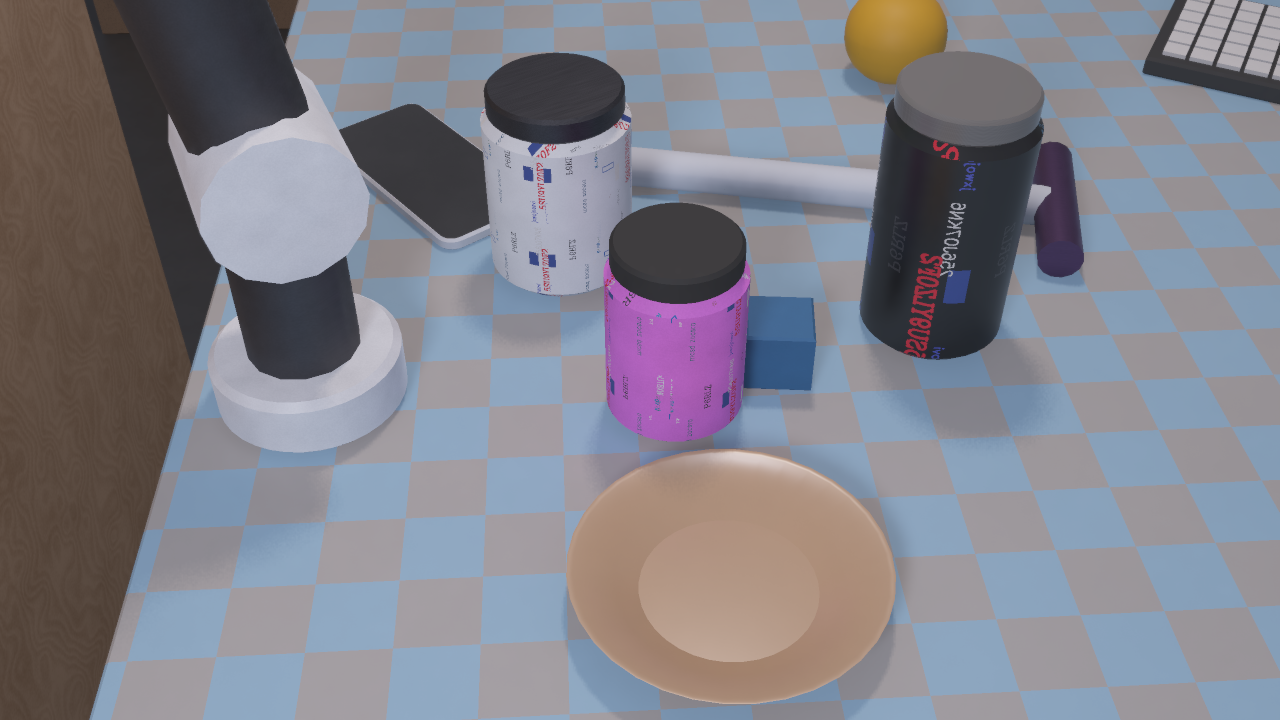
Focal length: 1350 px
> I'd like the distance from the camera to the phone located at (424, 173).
87.5cm
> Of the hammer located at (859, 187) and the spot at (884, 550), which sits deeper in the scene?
the hammer located at (859, 187)
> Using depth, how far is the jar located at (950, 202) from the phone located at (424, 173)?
36.0cm
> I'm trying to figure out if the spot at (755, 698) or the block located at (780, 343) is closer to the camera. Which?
the spot at (755, 698)
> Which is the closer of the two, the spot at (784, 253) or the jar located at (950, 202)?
the jar located at (950, 202)
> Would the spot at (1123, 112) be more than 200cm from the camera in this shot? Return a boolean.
false
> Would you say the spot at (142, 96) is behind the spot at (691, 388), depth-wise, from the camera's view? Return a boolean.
true
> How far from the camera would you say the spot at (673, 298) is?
63.3cm
